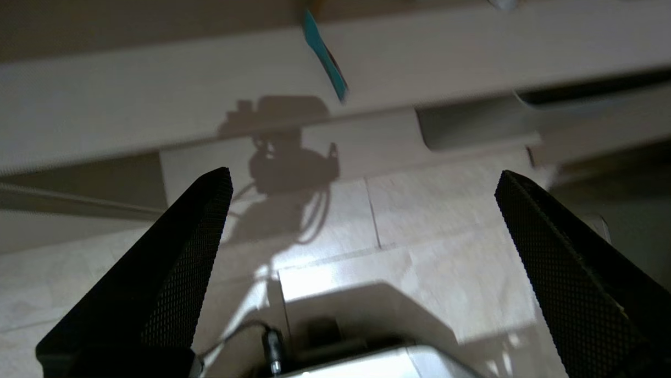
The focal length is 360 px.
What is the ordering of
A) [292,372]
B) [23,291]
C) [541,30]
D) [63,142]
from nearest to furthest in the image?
1. [63,142]
2. [541,30]
3. [292,372]
4. [23,291]

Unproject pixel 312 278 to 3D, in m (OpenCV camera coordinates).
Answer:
(-0.046, 0.176, 0.703)

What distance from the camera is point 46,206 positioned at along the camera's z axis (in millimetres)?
349

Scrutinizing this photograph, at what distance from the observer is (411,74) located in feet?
0.983

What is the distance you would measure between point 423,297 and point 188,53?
2.079ft

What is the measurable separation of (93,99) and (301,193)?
48.6 centimetres

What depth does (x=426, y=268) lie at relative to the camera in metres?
0.738

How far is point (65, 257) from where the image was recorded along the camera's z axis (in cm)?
64.7

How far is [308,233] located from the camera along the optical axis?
2.346 ft

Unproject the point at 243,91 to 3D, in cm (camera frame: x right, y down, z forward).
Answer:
(-7.1, -7.5, 27.5)

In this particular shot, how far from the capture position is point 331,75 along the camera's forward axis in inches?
11.08

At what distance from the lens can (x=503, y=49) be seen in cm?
31.8

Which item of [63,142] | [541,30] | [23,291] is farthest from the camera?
[23,291]

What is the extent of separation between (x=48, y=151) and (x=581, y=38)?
457 mm

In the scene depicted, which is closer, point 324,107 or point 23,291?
point 324,107

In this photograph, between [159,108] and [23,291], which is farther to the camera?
[23,291]

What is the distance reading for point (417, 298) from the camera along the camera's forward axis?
72.8cm

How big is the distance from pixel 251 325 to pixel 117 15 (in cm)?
56.7

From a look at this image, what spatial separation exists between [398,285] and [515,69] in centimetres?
50.8

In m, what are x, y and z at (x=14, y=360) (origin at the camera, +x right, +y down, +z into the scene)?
(-0.571, 0.305, 0.621)

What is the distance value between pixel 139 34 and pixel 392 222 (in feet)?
1.887

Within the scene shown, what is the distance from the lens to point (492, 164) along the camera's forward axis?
793mm

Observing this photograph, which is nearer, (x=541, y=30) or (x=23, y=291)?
(x=541, y=30)
